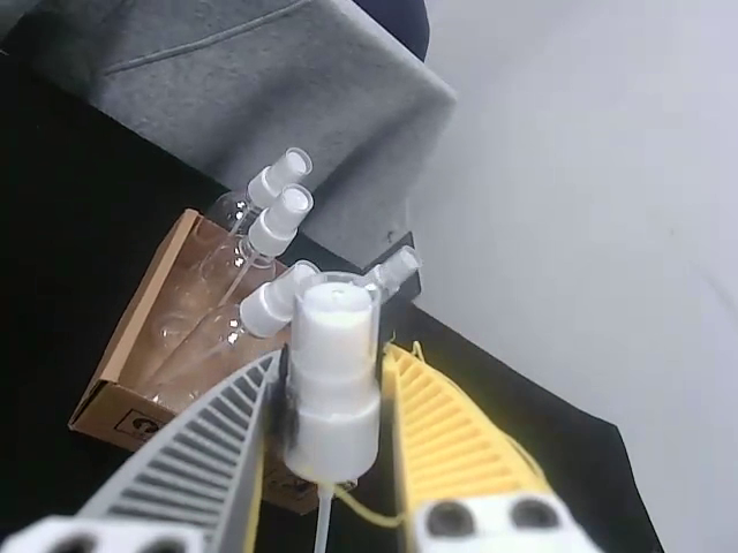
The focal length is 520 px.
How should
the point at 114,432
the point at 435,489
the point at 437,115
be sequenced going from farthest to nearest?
the point at 437,115, the point at 114,432, the point at 435,489

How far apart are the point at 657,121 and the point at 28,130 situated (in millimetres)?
1017

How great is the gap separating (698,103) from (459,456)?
3.521 ft

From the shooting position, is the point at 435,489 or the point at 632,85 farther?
the point at 632,85

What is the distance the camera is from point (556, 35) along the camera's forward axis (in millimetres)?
1301

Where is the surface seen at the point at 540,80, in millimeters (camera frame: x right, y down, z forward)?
(450, -461, 1286)

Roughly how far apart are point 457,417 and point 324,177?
491 millimetres

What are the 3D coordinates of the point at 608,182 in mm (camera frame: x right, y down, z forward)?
(491, -168, 1025)

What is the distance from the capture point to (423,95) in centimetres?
51.6

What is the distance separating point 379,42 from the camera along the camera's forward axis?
474 millimetres

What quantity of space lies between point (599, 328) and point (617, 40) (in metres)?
0.65

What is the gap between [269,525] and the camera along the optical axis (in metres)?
0.32

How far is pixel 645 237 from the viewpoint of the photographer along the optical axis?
0.92 meters

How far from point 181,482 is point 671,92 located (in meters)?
1.15

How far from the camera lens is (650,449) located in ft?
2.58

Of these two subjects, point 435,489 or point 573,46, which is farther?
point 573,46

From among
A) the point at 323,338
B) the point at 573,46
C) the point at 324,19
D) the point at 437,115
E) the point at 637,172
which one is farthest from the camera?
the point at 573,46

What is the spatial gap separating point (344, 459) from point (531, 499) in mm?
51

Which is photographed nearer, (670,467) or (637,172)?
(670,467)

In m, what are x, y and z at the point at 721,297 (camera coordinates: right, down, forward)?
(0.547, 0.044, 0.786)

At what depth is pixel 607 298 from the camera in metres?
0.94

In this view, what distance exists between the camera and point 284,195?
0.911 ft

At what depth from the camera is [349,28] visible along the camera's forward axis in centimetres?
46.1
